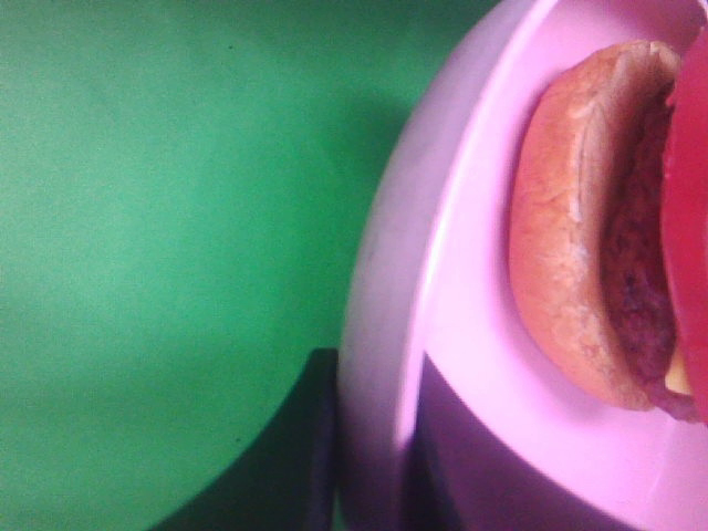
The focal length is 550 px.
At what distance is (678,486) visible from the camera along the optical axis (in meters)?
0.185

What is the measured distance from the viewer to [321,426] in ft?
0.279

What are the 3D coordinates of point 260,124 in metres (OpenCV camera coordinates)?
(-0.036, -0.046, 0.210)

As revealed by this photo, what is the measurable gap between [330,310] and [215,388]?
60 mm

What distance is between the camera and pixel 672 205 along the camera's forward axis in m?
0.112

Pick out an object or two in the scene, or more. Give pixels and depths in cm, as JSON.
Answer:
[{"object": "burger", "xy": [585, 221], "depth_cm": 13.0}]

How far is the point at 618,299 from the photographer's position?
13.0cm

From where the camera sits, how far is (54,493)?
0.181 meters

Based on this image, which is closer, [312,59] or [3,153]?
[3,153]

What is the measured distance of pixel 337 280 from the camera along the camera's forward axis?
24.6cm

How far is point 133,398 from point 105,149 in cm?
8.5

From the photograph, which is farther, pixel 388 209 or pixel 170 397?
pixel 170 397

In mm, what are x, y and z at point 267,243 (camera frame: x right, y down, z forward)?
(-35, -1, 220)

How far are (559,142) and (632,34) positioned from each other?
0.040 meters

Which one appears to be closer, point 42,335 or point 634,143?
point 634,143

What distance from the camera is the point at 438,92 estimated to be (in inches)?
4.15

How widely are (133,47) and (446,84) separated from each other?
11.8 cm

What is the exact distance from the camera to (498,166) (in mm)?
139
